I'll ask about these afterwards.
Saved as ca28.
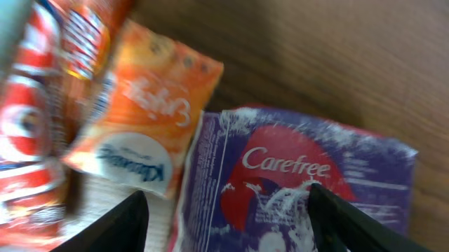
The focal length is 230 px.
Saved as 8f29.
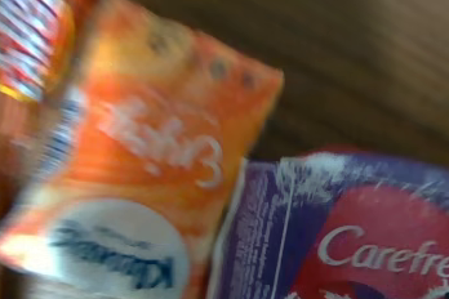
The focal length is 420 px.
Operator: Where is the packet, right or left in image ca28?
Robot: left
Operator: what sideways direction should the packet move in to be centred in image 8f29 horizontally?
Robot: right
